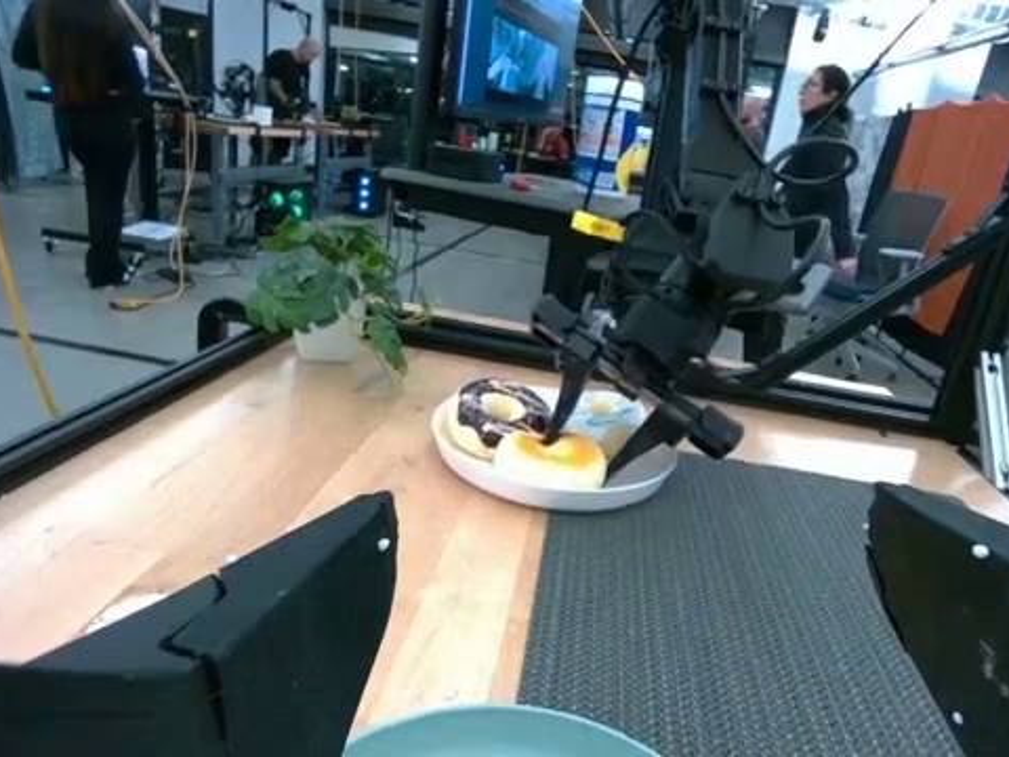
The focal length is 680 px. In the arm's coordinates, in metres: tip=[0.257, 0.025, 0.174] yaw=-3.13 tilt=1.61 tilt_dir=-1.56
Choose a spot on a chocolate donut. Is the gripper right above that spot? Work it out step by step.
Chocolate donut: at (501, 408)
Spot straight below the gripper: below the image
Error right in the image ≈ -0.039 m
Error up in the image ≈ 0.413 m
Image right, in the arm's axes = (cos(yaw), sin(yaw)) = (cos(-3.13), sin(-3.13)) = (-1.000, -0.012)
Image up, in the arm's axes = (-sin(yaw), cos(yaw)) = (0.012, -1.000)
Move = error right · image right + error up · image up = -0.039 · (-1.000, -0.012) + 0.413 · (0.012, -1.000) = (0.044, -0.413) m
New position = tip + move = (0.257, 0.025) + (0.044, -0.413) = (0.301, -0.388) m
Length of the move = √(0.044² + (-0.413)²) = 0.415 m
Lined up (within 0.02 m)? 0.415 ≥ 0.02, so no
